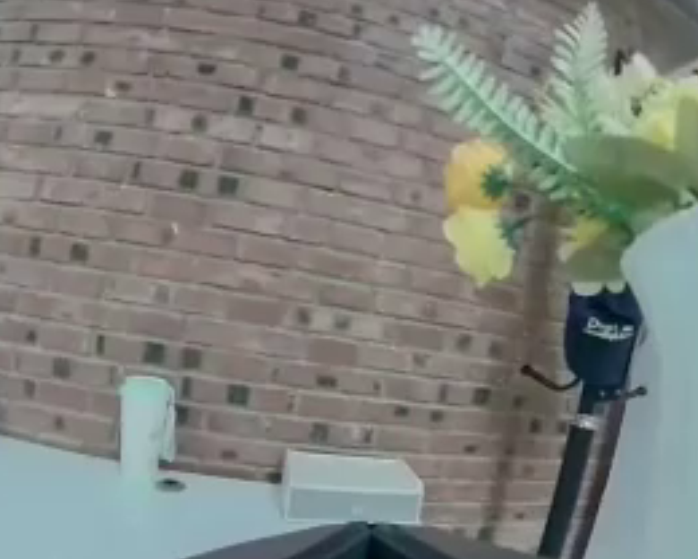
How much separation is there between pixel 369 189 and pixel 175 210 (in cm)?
38.9

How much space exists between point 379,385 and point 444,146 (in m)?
0.541

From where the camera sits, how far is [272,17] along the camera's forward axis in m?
0.818

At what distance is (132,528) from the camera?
497 mm

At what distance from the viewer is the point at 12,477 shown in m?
0.533

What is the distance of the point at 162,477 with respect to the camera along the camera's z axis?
2.210 feet

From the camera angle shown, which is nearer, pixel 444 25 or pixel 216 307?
pixel 216 307

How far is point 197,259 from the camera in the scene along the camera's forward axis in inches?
30.22

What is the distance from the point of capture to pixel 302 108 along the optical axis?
82.0cm

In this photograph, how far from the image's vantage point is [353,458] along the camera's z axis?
752 millimetres

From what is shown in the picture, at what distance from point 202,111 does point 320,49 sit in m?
0.284

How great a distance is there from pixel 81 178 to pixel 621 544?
4.831ft

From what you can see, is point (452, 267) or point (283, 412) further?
point (452, 267)

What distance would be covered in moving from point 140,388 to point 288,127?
0.577 m

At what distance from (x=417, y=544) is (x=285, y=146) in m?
0.810

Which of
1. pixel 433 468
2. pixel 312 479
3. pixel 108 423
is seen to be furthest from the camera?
pixel 433 468

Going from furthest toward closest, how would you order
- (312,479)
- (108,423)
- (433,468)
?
(433,468) → (108,423) → (312,479)

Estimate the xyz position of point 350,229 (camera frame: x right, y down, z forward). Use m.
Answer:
(0.003, -0.102, 0.826)

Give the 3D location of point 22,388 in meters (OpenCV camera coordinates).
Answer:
(-0.675, 0.206, 0.685)

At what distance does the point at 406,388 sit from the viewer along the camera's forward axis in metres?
0.832

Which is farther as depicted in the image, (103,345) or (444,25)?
(444,25)

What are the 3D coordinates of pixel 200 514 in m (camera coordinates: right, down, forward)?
(-0.248, 0.381, 0.575)

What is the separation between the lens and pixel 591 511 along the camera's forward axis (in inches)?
34.80
